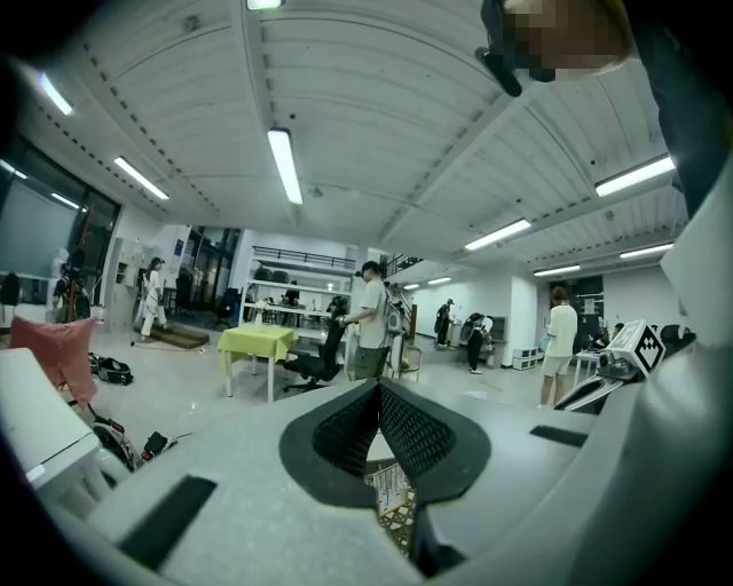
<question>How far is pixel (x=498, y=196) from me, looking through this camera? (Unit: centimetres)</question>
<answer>191.0 centimetres</answer>
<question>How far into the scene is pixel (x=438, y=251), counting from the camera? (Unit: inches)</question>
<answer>163.0 inches</answer>
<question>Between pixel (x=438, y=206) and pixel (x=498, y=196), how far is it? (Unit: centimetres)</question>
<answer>91.3 centimetres</answer>
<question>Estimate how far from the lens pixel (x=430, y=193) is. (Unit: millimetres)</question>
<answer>1960 millimetres</answer>
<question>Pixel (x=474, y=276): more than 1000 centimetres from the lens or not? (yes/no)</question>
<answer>no</answer>
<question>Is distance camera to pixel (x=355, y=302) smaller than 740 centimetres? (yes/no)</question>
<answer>yes</answer>
